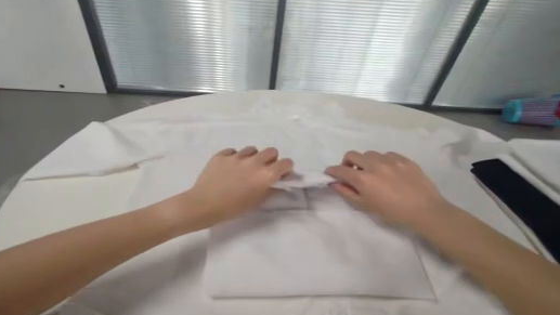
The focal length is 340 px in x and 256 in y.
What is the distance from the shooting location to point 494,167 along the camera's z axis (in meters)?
0.487

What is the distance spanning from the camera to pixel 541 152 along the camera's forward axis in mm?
439

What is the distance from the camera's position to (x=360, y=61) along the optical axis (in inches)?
212.11

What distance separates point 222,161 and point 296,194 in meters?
0.122

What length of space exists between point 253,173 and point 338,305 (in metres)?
0.184

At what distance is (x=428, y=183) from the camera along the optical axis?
13.95 inches

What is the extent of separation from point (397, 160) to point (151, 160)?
13.60 inches

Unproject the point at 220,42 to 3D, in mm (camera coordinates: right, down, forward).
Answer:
(-812, -2052, 4586)

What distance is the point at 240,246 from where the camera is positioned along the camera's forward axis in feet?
1.163

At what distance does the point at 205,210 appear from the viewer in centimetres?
32.0

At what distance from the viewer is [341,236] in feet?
1.250

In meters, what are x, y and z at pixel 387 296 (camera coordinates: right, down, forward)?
(0.101, 0.175, 0.332)

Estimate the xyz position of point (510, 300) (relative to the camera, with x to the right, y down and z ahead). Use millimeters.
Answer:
(188, 156, 294)

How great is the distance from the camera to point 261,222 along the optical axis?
38.9cm

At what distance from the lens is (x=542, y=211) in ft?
1.357

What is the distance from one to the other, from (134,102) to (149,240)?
90.09 inches
